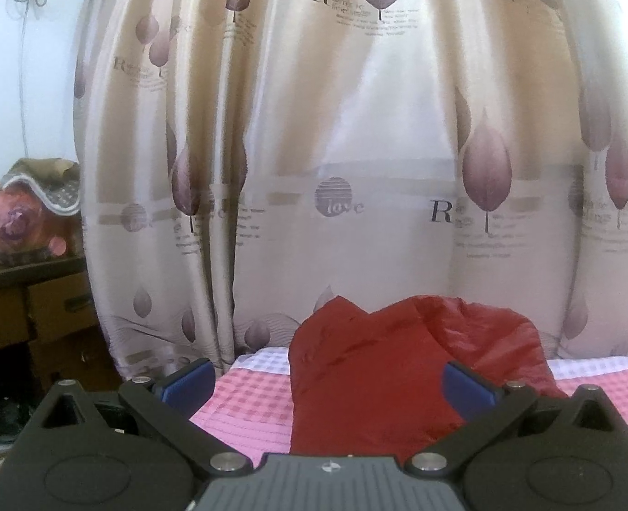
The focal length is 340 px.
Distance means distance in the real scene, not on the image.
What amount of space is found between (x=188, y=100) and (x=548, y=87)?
69.6cm

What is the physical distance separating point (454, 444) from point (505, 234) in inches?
21.50

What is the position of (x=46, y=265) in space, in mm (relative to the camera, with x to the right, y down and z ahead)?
(-641, 11, 642)

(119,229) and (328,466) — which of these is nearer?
(328,466)

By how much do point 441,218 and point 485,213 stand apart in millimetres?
81

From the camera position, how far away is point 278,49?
1.830 feet

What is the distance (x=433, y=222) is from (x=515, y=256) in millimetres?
157

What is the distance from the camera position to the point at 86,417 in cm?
6.3

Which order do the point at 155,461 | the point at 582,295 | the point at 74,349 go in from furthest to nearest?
the point at 74,349 → the point at 582,295 → the point at 155,461

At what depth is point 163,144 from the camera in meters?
0.713

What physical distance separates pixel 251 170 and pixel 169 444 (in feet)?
1.936

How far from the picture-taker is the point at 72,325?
2.184 ft

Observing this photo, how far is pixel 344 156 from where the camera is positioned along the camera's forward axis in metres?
0.600

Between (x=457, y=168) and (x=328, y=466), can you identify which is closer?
(x=328, y=466)

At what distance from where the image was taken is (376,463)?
0.057 m

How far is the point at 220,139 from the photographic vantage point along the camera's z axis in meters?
0.619

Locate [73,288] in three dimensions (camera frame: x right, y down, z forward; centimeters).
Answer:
(-58.2, 6.8, 68.3)

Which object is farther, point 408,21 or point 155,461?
point 408,21

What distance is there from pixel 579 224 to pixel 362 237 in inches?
15.96

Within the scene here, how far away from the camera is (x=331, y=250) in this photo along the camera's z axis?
0.644 m

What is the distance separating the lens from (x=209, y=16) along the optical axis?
0.627 m

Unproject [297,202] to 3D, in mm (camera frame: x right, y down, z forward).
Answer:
(-30, -98, 633)

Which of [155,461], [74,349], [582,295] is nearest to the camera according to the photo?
[155,461]
